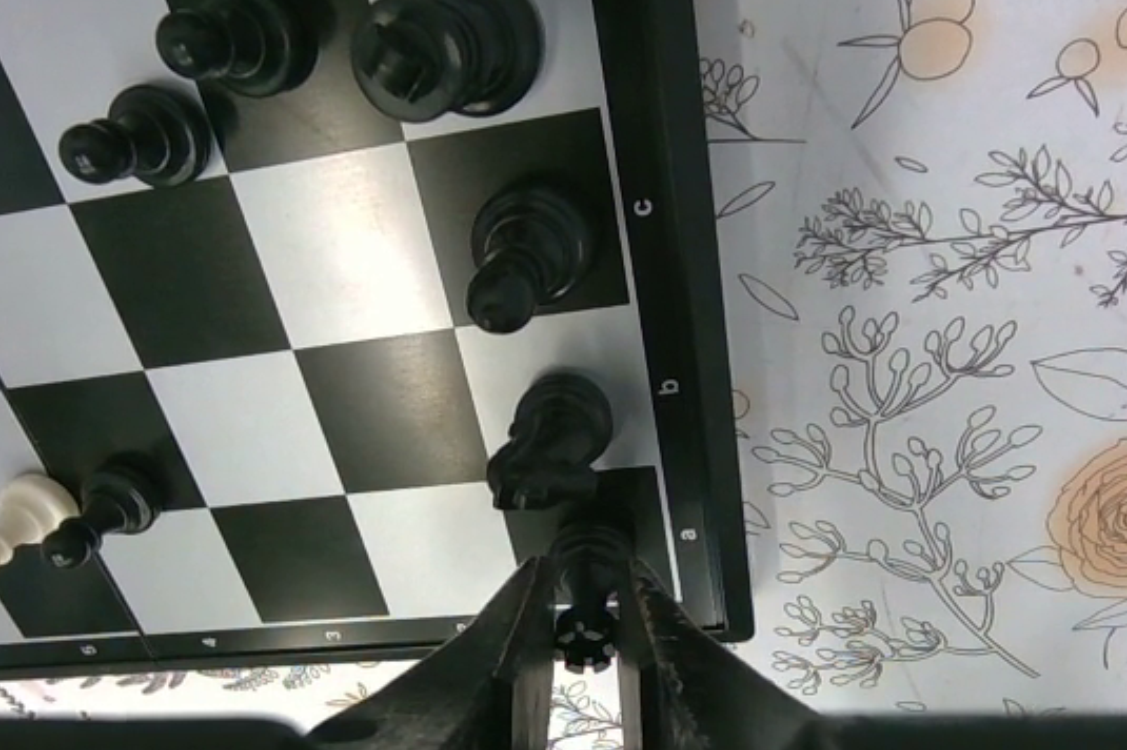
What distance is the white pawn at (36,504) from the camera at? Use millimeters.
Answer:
approximately 170 mm
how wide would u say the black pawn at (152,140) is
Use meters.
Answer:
approximately 0.022 m
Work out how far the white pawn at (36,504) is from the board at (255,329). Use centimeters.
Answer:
approximately 6.5 cm
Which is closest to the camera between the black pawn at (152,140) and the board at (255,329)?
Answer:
the black pawn
